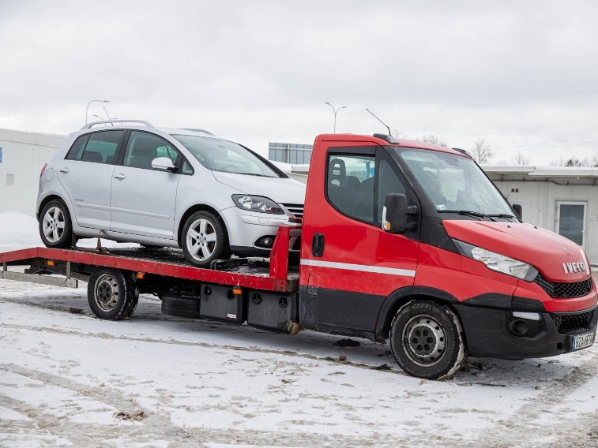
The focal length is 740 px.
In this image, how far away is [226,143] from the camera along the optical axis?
9.74m

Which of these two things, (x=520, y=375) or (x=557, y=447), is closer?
(x=557, y=447)

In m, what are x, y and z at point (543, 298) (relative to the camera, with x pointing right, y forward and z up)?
(2.14, 6.46, -0.65)

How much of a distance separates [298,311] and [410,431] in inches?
109

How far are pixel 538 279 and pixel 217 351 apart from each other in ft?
11.3

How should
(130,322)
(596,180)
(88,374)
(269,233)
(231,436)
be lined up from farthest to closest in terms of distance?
1. (596,180)
2. (130,322)
3. (269,233)
4. (88,374)
5. (231,436)

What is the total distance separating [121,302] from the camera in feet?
31.3

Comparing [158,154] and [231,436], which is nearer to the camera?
[231,436]

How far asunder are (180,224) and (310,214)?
1.90 meters

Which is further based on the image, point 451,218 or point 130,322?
point 130,322

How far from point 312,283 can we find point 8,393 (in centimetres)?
308

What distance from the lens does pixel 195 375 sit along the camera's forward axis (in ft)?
22.1

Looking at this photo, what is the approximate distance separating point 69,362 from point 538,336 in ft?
14.2

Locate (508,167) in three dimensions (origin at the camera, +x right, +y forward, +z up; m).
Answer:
(7.17, 25.25, 1.93)

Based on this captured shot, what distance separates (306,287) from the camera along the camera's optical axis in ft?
25.2

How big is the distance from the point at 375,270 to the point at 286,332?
148 centimetres

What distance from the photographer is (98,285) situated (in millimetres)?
9849

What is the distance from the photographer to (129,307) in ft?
31.6

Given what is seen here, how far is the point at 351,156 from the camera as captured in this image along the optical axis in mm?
7529

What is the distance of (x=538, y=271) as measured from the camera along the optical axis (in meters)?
6.50

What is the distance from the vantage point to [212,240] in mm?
8389

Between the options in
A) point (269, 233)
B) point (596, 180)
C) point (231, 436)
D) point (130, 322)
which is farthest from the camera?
point (596, 180)

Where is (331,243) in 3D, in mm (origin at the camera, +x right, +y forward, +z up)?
(327, 7461, -195)
